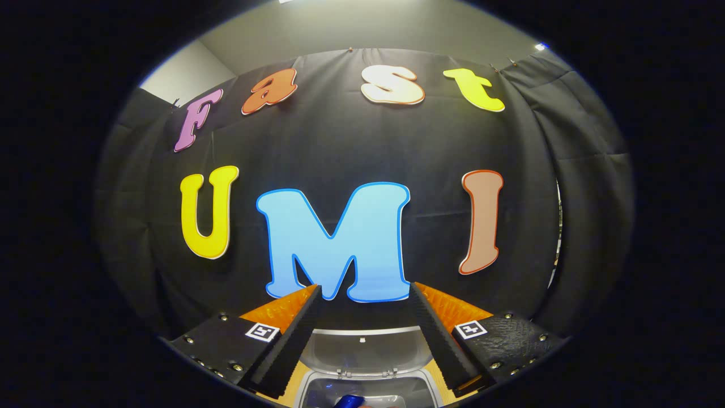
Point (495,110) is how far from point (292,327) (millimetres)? About 711mm, straight-line.
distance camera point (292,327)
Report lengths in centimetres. 7.2cm, roughly.
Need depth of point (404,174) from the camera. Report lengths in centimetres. Point (404,174) sits about 36.6cm away.
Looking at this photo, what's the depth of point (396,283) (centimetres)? That's 34.7cm.
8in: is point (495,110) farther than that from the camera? yes
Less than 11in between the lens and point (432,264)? no
